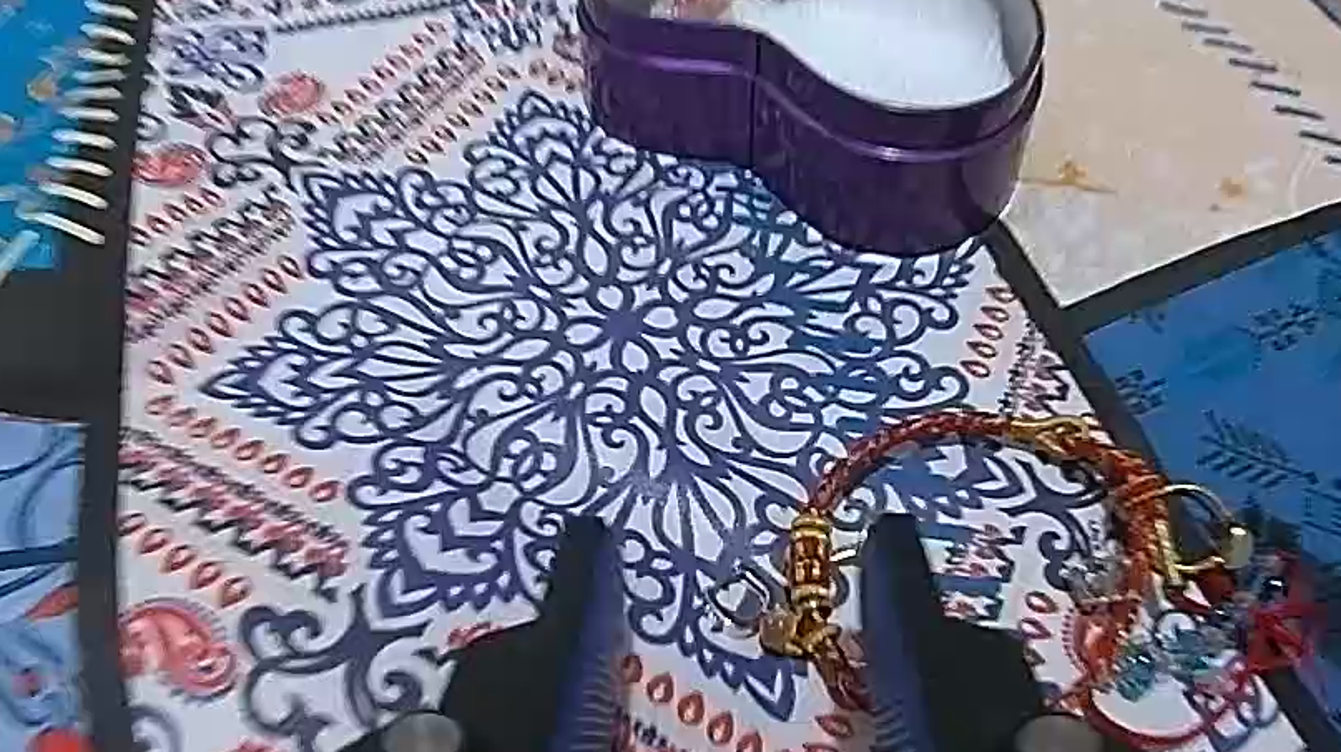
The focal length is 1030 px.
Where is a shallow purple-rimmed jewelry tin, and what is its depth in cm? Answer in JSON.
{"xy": [876, 176], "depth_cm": 18.9}
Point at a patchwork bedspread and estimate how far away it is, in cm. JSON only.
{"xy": [138, 296], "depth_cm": 15.4}
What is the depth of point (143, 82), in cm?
19.6
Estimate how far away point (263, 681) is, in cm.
11.1
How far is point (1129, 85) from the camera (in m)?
0.24
